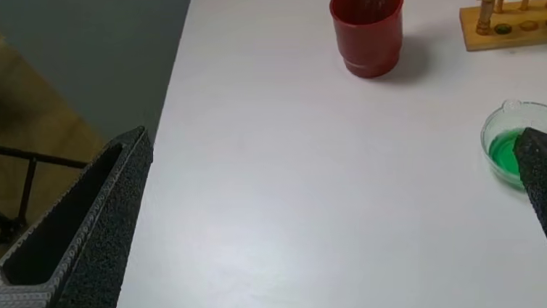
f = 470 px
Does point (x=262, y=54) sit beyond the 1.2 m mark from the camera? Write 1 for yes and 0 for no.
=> 0
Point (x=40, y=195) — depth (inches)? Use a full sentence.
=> The depth of point (x=40, y=195) is 65.9 in.
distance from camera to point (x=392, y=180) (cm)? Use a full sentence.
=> Along the camera's viewing axis, point (x=392, y=180) is 49.0 cm out.
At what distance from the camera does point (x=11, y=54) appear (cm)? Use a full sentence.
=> Relative to the camera, point (x=11, y=54) sits at a depth of 219.2 cm.
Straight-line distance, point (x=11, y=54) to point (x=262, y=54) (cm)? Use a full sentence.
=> The straight-line distance between point (x=11, y=54) and point (x=262, y=54) is 198.2 cm.
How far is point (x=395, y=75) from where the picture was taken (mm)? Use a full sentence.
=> Point (x=395, y=75) appears at a camera distance of 563 mm.
